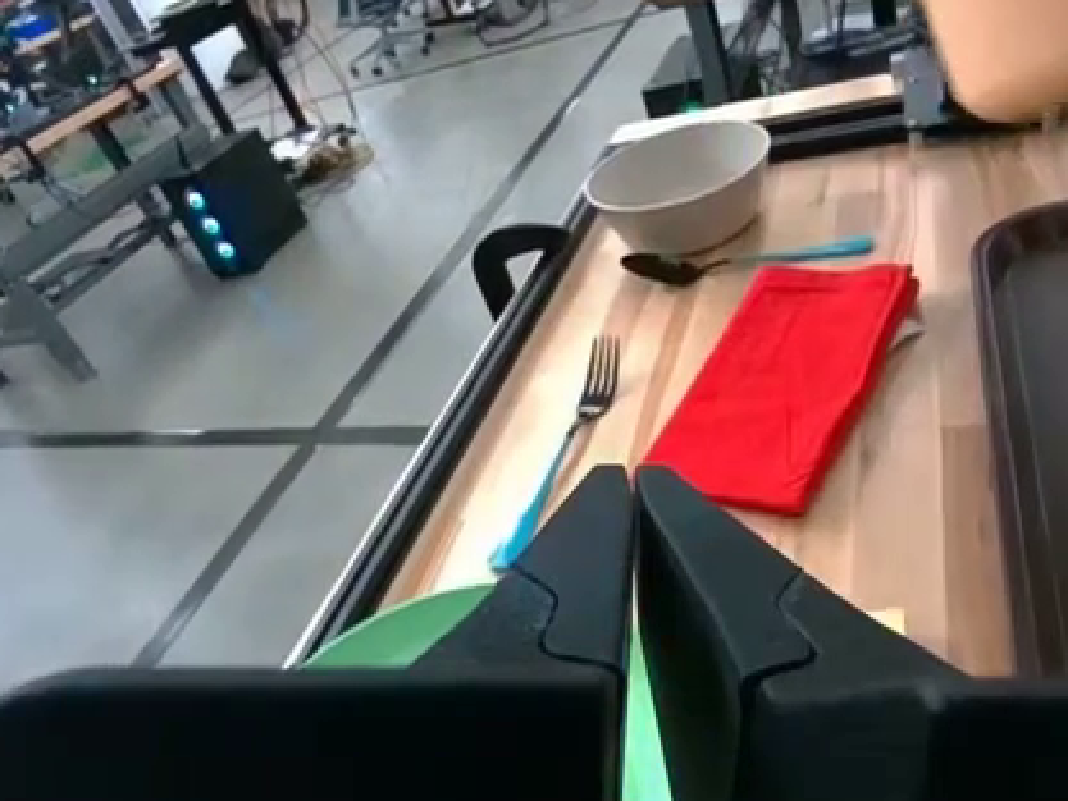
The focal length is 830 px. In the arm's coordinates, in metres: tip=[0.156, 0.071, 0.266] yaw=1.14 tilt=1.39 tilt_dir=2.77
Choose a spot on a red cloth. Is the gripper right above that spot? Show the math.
Red cloth: at (759, 423)
Where the gripper would land: below the image
Gap right in the image ≈ 0.033 m
Gap up in the image ≈ 0.342 m
Image right, in the arm's axes = (cos(yaw), sin(yaw)) = (cos(1.14), sin(1.14)) = (0.418, 0.909)
Image up, in the arm's axes = (-sin(yaw), cos(yaw)) = (-0.909, 0.418)
Move = gap right · image right + gap up · image up = 0.033 · (0.418, 0.909) + 0.342 · (-0.909, 0.418) = (-0.297, 0.173) m
Goal = tip + move = (0.156, 0.071) + (-0.297, 0.173) = (-0.141, 0.244) m
Length of the move = √((-0.297)² + 0.173²) = 0.344 m
Lined up (within 0.02 m)? 0.344 ≥ 0.02, so no
